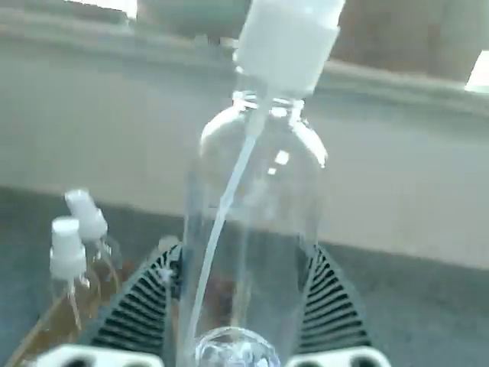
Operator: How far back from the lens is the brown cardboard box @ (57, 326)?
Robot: 29.9 centimeters.
